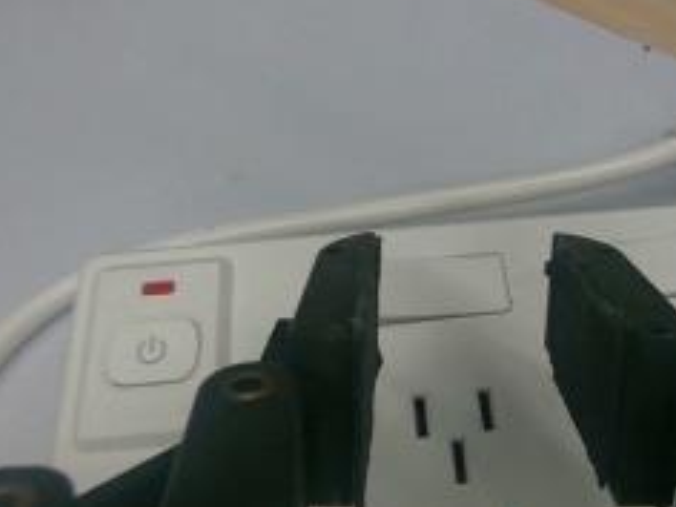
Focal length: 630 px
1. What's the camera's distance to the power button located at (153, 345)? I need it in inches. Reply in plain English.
Relative to the camera, the power button located at (153, 345) sits at a depth of 4.9 inches.
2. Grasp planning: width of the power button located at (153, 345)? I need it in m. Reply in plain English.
Edge to edge, the power button located at (153, 345) spans 0.012 metres.
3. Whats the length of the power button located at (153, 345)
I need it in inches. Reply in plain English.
Measured along its longest side, the power button located at (153, 345) is about 0.7 inches.
